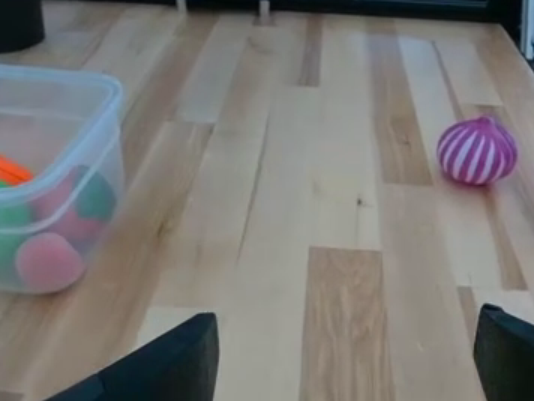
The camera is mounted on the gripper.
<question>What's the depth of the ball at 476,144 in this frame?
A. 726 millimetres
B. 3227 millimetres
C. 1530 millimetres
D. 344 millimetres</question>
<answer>D.</answer>
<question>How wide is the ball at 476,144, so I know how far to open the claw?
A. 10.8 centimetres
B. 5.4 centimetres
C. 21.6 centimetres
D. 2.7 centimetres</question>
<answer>B.</answer>
